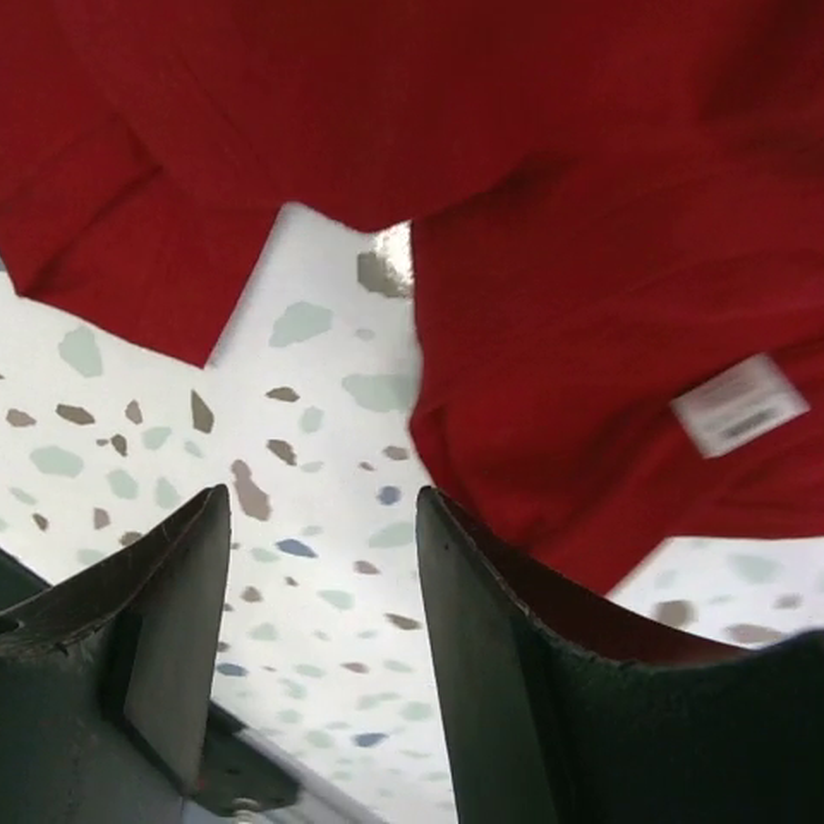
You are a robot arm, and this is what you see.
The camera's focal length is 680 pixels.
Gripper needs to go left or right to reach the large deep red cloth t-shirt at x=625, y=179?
The answer is right.

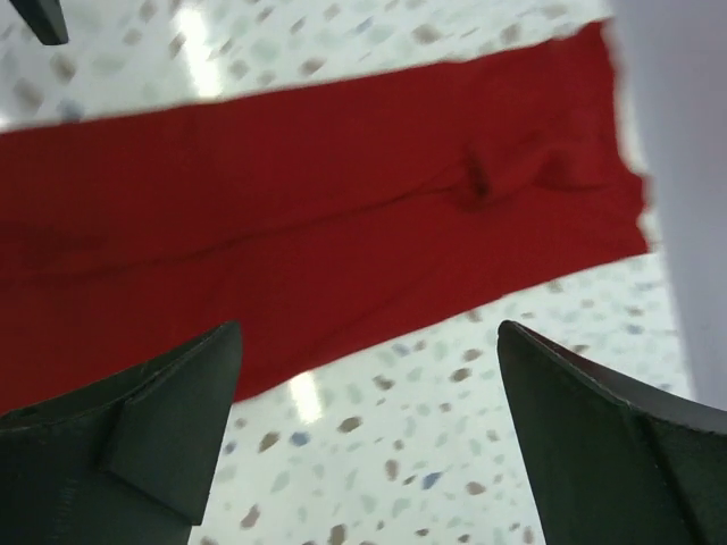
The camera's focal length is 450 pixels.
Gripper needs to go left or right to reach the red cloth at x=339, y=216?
The answer is left.

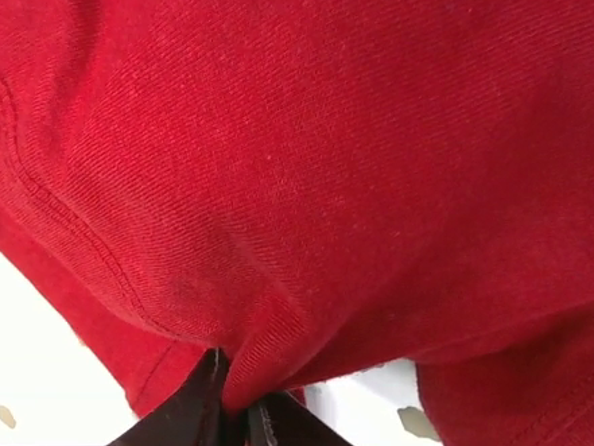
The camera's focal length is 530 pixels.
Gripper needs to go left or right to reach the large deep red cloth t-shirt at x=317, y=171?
The answer is right.

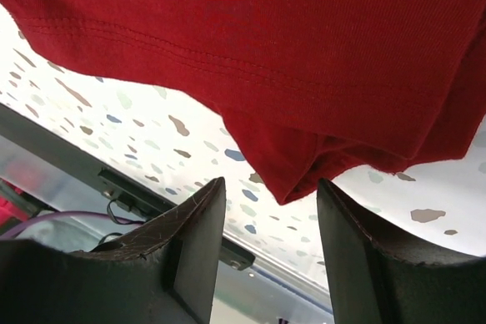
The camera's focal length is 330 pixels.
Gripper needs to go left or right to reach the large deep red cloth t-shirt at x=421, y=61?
The answer is right.

